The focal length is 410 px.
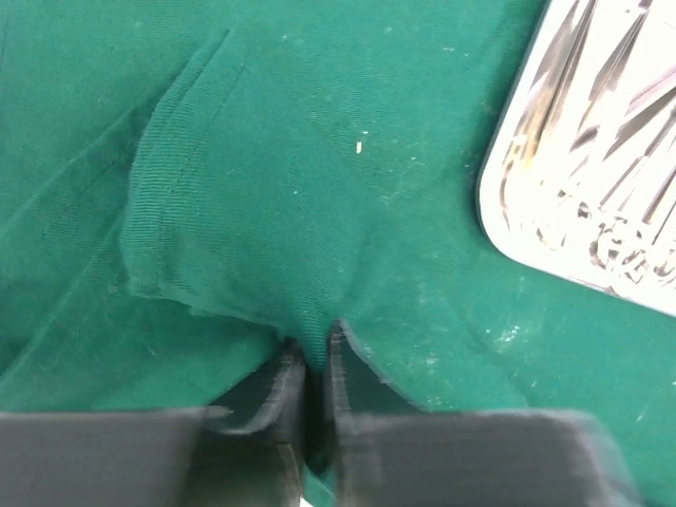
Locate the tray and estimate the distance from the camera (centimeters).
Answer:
[492,211], 19.0 centimeters

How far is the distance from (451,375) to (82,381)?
0.163m

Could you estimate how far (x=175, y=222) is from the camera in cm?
14.4

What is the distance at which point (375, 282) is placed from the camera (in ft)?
0.597

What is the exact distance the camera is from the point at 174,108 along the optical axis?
143 millimetres

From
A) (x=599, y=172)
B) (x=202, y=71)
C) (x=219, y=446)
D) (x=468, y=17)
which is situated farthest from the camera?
(x=599, y=172)

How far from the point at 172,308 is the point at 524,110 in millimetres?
173

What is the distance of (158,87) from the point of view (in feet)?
0.473

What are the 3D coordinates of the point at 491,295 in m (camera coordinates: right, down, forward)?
(0.073, 0.019, 0.205)

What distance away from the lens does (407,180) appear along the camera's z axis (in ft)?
0.582

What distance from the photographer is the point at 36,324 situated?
0.151m

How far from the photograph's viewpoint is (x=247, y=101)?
151 millimetres

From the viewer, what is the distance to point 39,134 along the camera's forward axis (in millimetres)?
139

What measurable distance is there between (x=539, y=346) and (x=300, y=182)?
0.158 meters

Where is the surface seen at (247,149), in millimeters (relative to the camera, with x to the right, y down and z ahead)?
(-36, -40, 153)

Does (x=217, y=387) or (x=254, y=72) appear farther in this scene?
(x=217, y=387)

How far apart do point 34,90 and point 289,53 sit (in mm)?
87

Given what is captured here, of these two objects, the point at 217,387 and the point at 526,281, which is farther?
the point at 526,281
